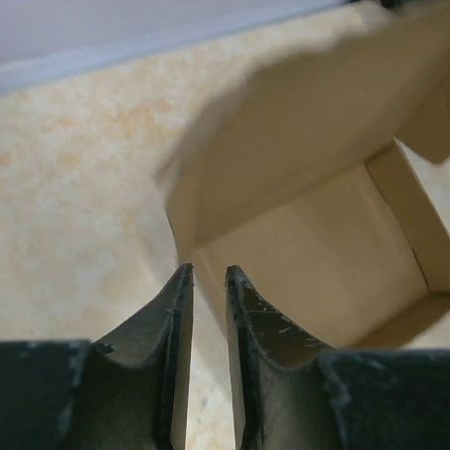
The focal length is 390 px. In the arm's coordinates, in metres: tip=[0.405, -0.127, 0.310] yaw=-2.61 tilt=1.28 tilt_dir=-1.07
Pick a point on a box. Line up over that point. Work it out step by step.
Box: at (325, 255)
Where the gripper would land: (193, 350)
Gap right in the image ≈ 0.151 m
Gap up in the image ≈ 0.105 m
Image right, in the arm's axes = (cos(yaw), sin(yaw)) = (cos(-2.61), sin(-2.61)) = (-0.862, -0.507)
Image up, in the arm's axes = (-sin(yaw), cos(yaw)) = (0.507, -0.862)
Move = gap right × image right + gap up × image up = 0.151 × (-0.862, -0.507) + 0.105 × (0.507, -0.862) = (-0.077, -0.167) m
New position = tip + move = (0.405, -0.127) + (-0.077, -0.167) = (0.328, -0.294) m
Length of the move = √((-0.077)² + (-0.167)²) = 0.184 m
Lined up to begin with (within 0.02 m)? 0.184 ≥ 0.02, so no
